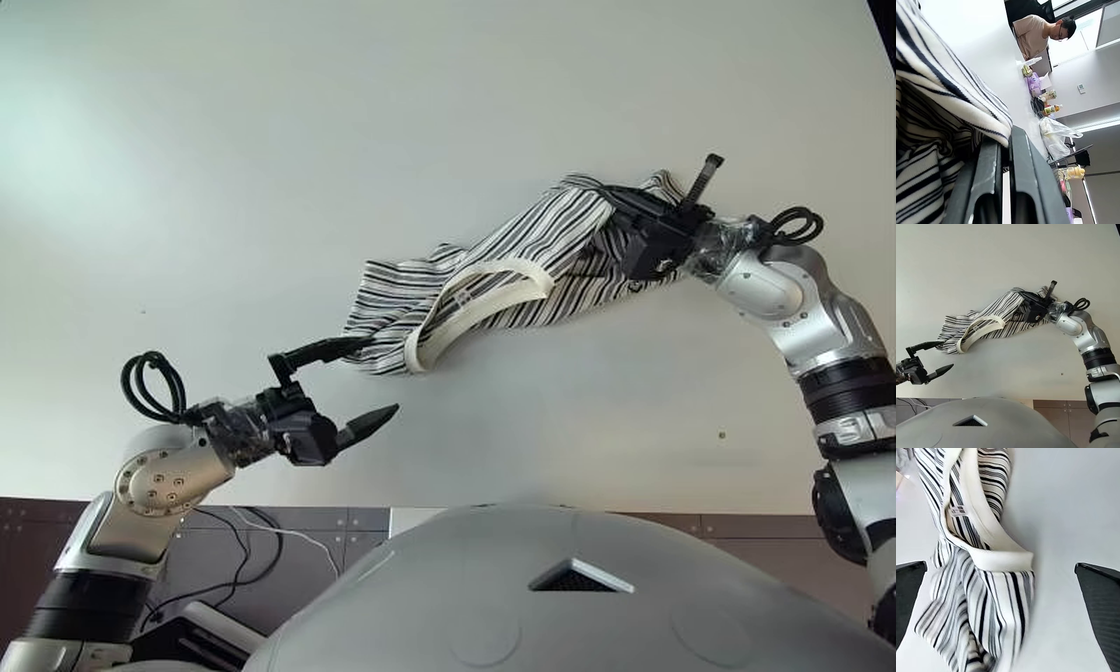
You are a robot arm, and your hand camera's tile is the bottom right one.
Q1. At what distance from the camera does pixel (1011,608) appear?
A1. Approx. 5.6 inches

Q2. How far from pixel (1046,559) is pixel (1011,608)?
A2. Approx. 2.3 inches

Q3. Pixel (1046,559) is how far from the camera?
A3. Approx. 6.7 inches

Q4. Distance of pixel (1102,577) from the lens?
A4. Approx. 3.0 inches

Q5. Depth reading at pixel (1032,658)?
A5. Approx. 5.5 inches

Q6. Tell me how far into the scene pixel (988,528) sits, measured from the camera.
A6. Approx. 7.4 inches

Q7. Is pixel (1053,527) at less than 3.1 inches from the camera?
A7. Nope

Q8. distance from camera to pixel (1012,526)?
A8. Approx. 8.6 inches

